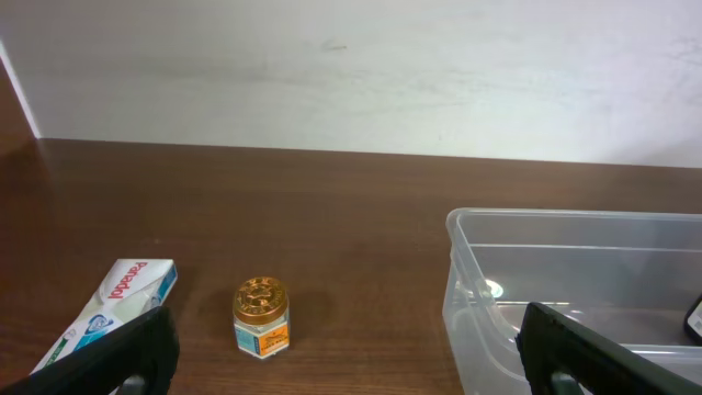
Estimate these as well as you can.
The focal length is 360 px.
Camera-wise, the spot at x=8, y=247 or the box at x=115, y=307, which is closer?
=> It looks like the box at x=115, y=307 is nearer.
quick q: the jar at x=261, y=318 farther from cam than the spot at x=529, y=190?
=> nope
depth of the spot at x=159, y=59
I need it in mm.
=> Somewhere near 565 mm.
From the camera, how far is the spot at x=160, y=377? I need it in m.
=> Its depth is about 0.087 m.
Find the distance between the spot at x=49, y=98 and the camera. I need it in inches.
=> It's 23.5 in away.
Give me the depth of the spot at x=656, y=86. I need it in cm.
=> The depth is 56.7 cm.
